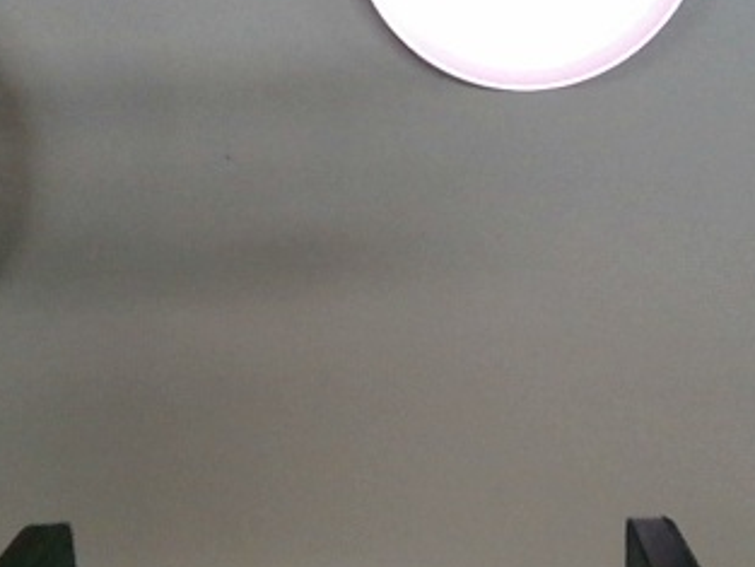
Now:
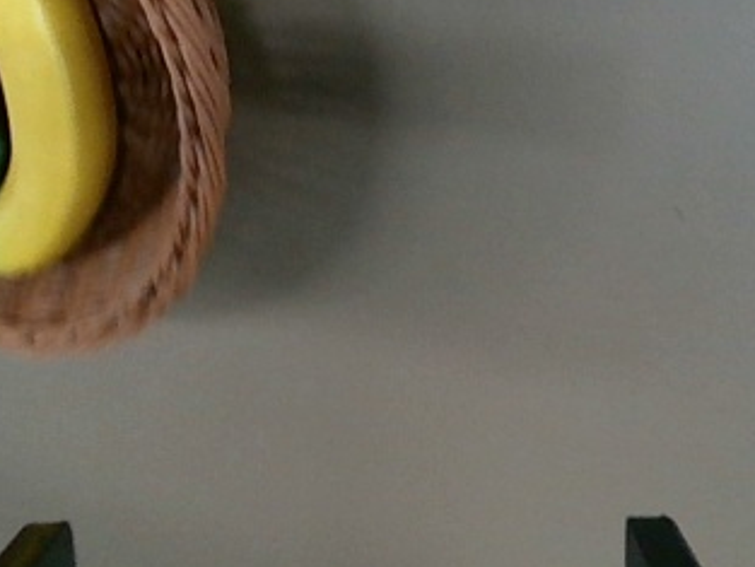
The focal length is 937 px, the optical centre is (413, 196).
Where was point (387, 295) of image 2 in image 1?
[59, 269]
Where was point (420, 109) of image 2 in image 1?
[52, 125]
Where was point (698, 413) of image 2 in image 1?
[286, 304]
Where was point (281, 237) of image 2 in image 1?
out of view
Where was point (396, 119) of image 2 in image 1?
[38, 136]
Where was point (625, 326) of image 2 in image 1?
[221, 250]
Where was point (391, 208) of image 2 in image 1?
[48, 201]
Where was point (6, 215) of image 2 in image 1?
out of view
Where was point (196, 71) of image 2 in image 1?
out of view
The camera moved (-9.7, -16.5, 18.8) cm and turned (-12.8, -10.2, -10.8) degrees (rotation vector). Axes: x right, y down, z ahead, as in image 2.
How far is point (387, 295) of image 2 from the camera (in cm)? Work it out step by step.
In image 1: (59, 269)
Lens distortion: small
Corrected for the turn = (59, 269) rotated by (12.8, 10.2, 10.8) degrees = (248, 10)
Disparity in y = 10 − 295 = -285 px
Pixels from centre = 10 − 196 = -186 px
Depth = (focal length × move down − pixels from centre × move ahead) ÷ disparity = (937 × (-16.5) − (-186) × 18.8) ÷ (-285) = (-15460.5 − (-3496.8)) ÷ (-285) = -11963.7 ÷ (-285) = 42.0 cm
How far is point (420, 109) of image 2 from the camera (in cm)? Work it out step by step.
In image 1: (52, 125)
Lens distortion: small
Corrected for the turn = (52, 125) rotated by (12.8, 10.2, 10.8) degrees = (259, -135)
Disparity in y = -135 − 109 = -244 px
Pixels from centre = -135 − 196 = -331 px
Depth = (focal length × move down − pixels from centre × move ahead) ÷ disparity = (937 × (-16.5) − (-331) × 18.8) ÷ (-244) = (-15460.5 − (-6222.8)) ÷ (-244) = -9237.7 ÷ (-244) = 37.9 cm
